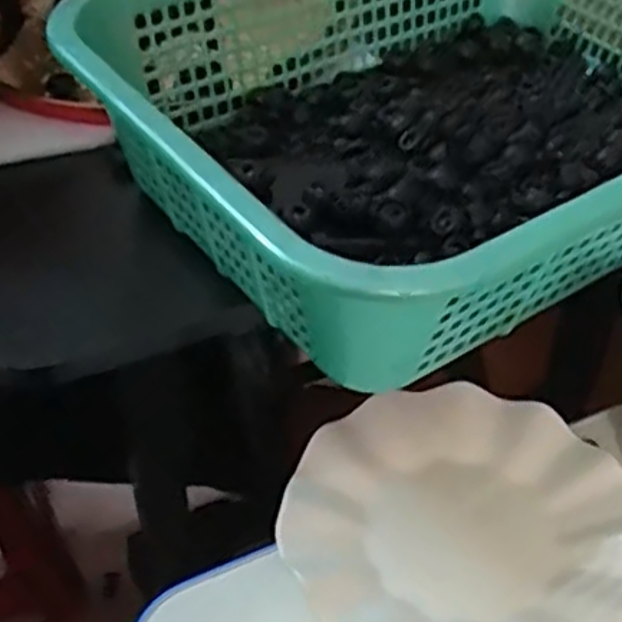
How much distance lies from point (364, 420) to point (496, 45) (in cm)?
28.5

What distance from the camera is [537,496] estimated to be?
1.585 feet

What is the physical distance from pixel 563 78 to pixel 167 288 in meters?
0.309

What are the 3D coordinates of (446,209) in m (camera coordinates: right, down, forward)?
(0.070, -0.051, 0.467)

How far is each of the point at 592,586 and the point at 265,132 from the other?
31.4cm

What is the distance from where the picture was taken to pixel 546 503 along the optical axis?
48.0 cm

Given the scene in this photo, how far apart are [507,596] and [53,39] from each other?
36.6 cm

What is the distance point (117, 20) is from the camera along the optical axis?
19.83 inches

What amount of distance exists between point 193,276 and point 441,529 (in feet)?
0.647

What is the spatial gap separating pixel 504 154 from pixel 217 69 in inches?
7.33

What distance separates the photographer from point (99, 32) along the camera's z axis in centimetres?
49.6

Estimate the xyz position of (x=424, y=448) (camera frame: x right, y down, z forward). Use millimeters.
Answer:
(66, 81, 506)

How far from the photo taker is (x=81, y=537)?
1206mm

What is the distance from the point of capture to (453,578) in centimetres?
45.0

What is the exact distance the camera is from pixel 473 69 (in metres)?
0.602

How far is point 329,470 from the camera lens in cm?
48.7

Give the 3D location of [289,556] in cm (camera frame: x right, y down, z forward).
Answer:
(-1.1, 12.6, 43.7)

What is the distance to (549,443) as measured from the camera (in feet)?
1.645
